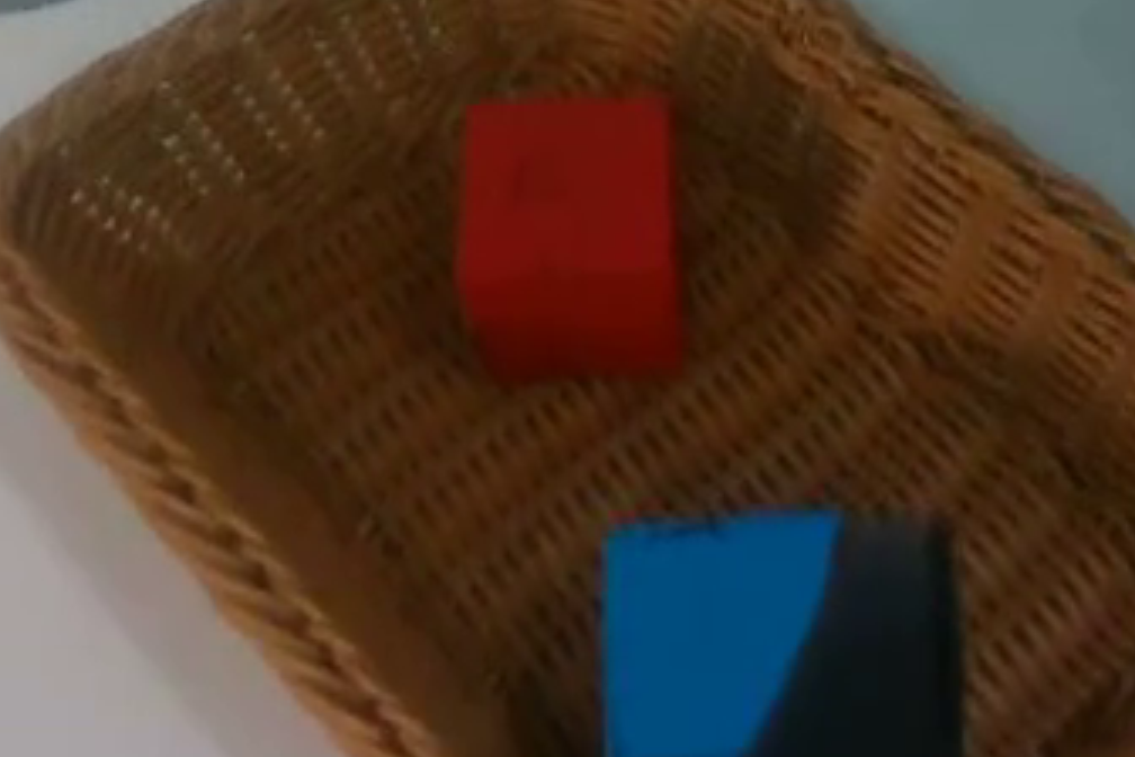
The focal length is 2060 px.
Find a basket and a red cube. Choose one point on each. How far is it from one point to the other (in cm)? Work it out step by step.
Basket: at (1082, 201), depth ≈ 46.8 cm
Red cube: at (565, 228), depth ≈ 46.6 cm
Offset across the image ≈ 11.7 cm
Depth offset = 46.8 − 46.6 = 0.2 cm
Distance = √(offset across the image² + depth offset²) = √(11.7² + 0.2²) = 11.7 cm
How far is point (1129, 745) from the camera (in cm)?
41.3
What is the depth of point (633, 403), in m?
0.497
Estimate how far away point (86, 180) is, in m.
0.488
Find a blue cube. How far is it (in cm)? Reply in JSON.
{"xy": [690, 664], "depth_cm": 40.4}
